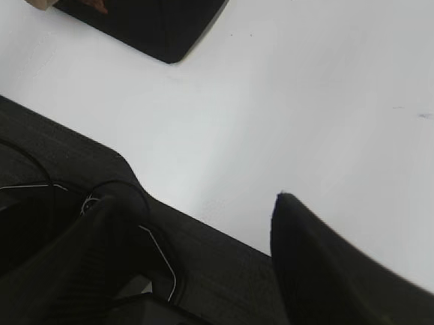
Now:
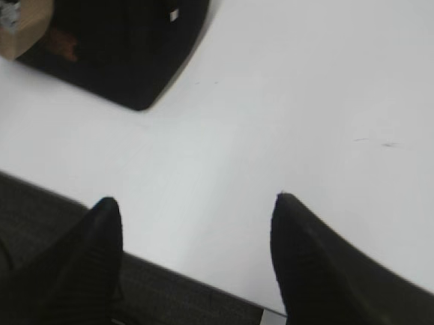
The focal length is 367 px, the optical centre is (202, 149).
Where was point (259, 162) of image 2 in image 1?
[285, 123]
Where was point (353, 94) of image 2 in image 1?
[391, 56]
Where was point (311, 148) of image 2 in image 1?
[338, 112]
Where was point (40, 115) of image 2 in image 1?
[73, 64]
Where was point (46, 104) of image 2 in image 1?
[78, 52]
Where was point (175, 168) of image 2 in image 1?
[202, 126]
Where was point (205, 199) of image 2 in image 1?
[230, 157]
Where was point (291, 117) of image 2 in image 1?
[322, 78]
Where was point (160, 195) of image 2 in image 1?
[187, 151]
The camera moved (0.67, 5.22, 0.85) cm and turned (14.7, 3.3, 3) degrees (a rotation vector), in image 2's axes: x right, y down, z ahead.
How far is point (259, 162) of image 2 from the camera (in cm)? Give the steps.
In image 1: (285, 123)
Lens distortion: small
Without the rotation = (285, 123) rotated by (-14.7, -3.3, -3) degrees = (265, 214)
Parallax in y = 214 - 162 = 52 px
Pixels from centre = 214 - 149 = 65 px
Depth = (focal length * move down - pixels from centre * move ahead) / parallax = (367 * 5.22 - 65 * 0.85) / 52 = (1915.74 - 55.25) / 52 = 1860.49 / 52 = 35.8 cm
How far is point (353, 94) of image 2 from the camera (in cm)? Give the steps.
In image 1: (391, 56)
Lens distortion: small
Without the rotation = (391, 56) rotated by (-14.7, -3.3, -3) degrees = (357, 145)
Parallax in y = 145 - 94 = 51 px
Pixels from centre = 145 - 149 = -4 px
Depth = (focal length * move down - pixels from centre * move ahead) / parallax = (367 * 5.22 - (-4) * 0.85) / 51 = (1915.74 - (-3.4)) / 51 = 1919.14 / 51 = 37.6 cm
